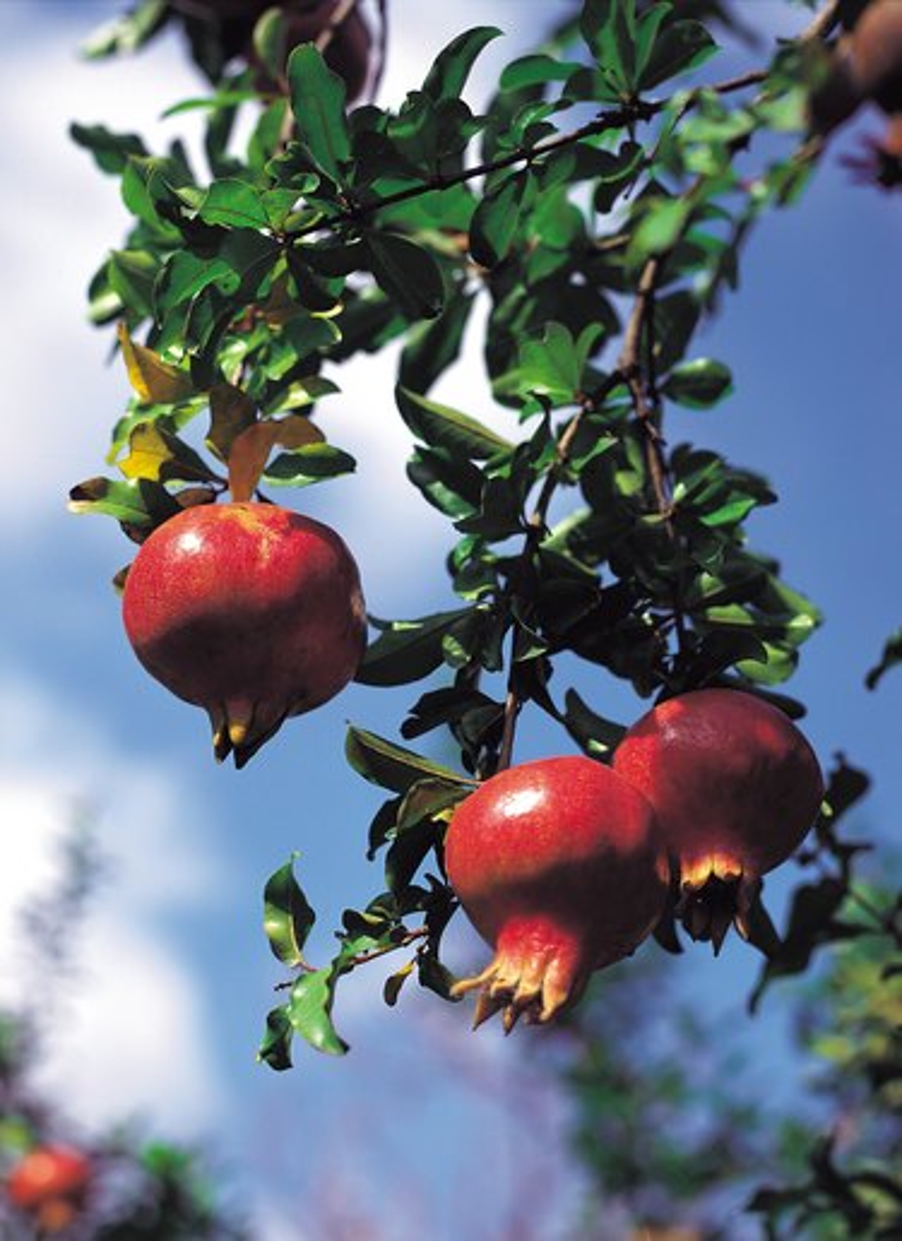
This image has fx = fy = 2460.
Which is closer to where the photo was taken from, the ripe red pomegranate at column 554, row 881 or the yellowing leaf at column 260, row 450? the ripe red pomegranate
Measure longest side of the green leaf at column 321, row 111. approx. 5.5 cm
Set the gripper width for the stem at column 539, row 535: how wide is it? approx. 0.6 cm
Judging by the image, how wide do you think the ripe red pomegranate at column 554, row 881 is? approx. 7.4 cm
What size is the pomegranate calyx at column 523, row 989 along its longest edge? approx. 4.5 cm
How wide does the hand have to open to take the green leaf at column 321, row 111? approx. 1.9 cm
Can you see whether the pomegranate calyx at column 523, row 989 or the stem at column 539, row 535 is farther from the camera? the stem
